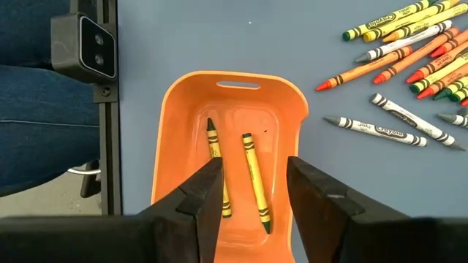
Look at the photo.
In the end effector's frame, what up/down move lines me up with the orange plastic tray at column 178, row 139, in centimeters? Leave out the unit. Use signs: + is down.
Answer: 2.0
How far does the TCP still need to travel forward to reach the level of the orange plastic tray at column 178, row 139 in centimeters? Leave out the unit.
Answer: 8.6
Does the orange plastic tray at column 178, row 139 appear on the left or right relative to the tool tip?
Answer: left
